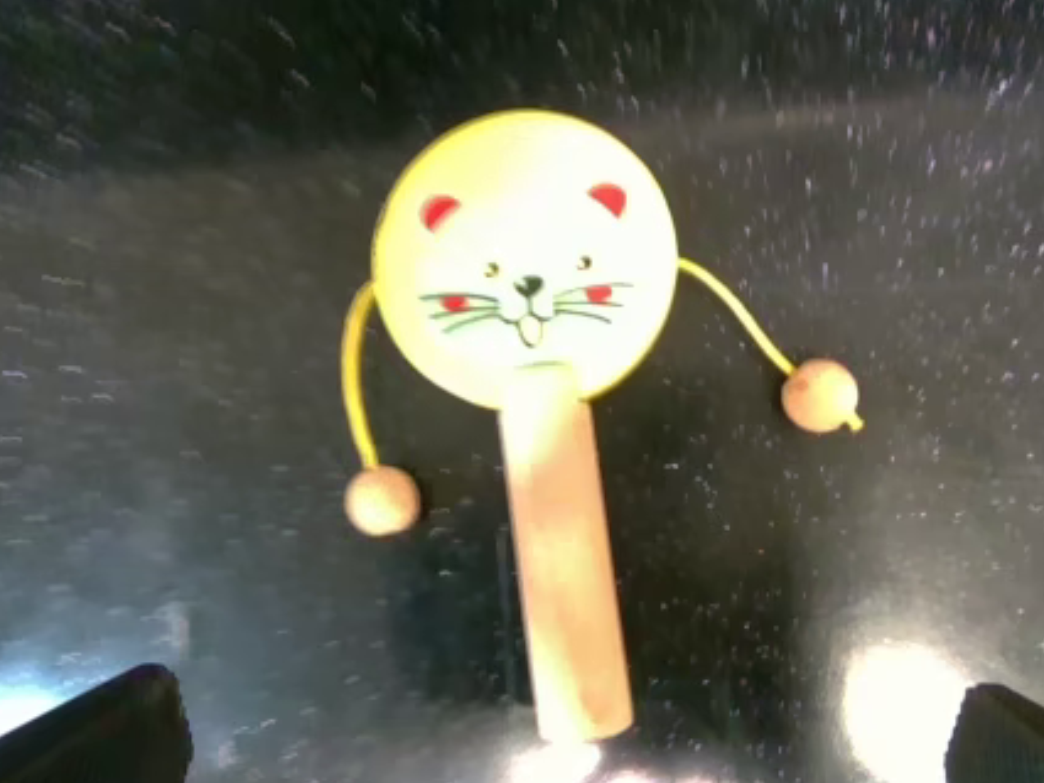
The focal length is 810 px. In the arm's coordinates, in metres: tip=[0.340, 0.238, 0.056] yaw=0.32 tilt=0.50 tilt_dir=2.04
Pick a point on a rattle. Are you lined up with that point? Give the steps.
Rattle: pixel (522, 362)
Spot straight below the gripper: (582, 647)
Error right in the image: about -0.010 m
Error up in the image: about 0.041 m
Image right, in the arm's axes = (cos(yaw), sin(yaw)) = (cos(0.32), sin(0.32)) = (0.949, 0.315)
Image up, in the arm's axes = (-sin(yaw), cos(yaw)) = (-0.315, 0.949)
Move = error right * image right + error up * image up = -0.010 * (0.949, 0.315) + 0.041 * (-0.315, 0.949) = (-0.022, 0.036) m
New position = tip + move = (0.340, 0.238) + (-0.022, 0.036) = (0.318, 0.274) m
Length of the move = sqrt((-0.022)^2 + 0.036^2) = 0.042 m
Lined up (within 0.02 m)? 0.042 >= 0.02, so no
